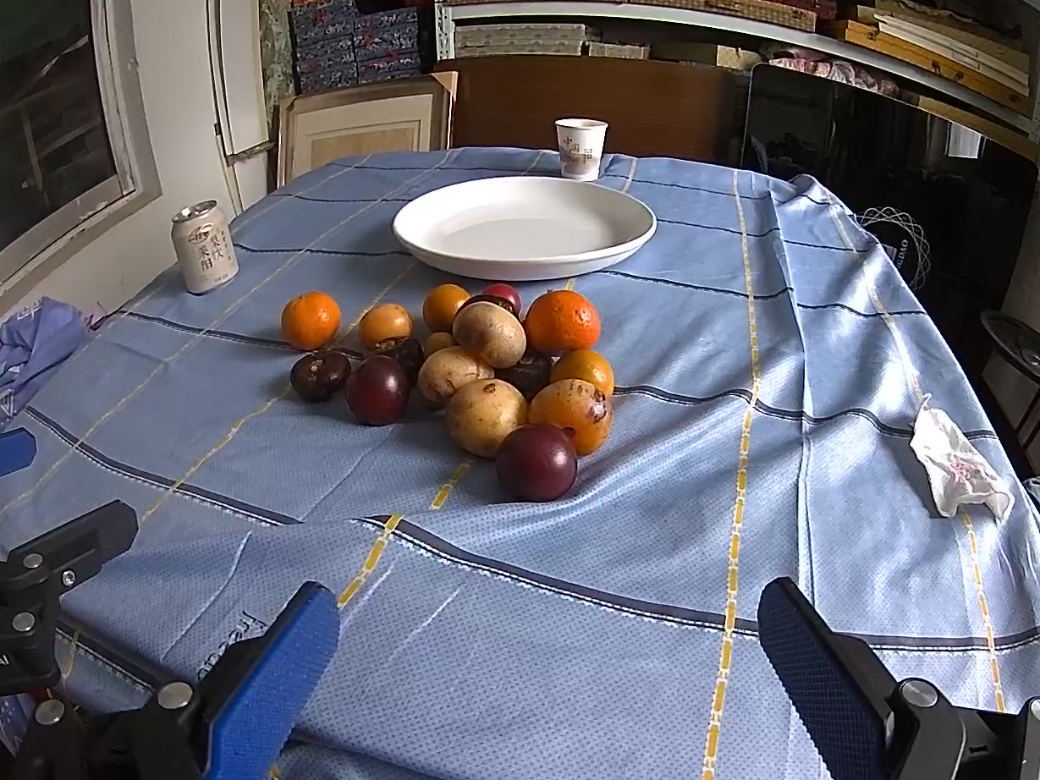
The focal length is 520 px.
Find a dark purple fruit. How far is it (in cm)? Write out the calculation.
Location: (536, 458)
Edges: (496, 462), (577, 462)
Size in pixels = 577 − 496 = 81 px
Physical size ≈ 4.0 cm
Distance = focal length × physical size / size in pixels = 520 × 4.0 / 81 = 25.7 cm
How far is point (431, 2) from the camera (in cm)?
118.5
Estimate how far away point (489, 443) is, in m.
0.27
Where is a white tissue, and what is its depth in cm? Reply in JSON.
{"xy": [960, 474], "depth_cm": 25.5}
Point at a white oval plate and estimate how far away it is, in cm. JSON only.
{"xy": [498, 229], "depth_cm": 51.4}
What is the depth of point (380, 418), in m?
0.29
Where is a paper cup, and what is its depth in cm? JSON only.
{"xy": [579, 138], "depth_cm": 62.5}
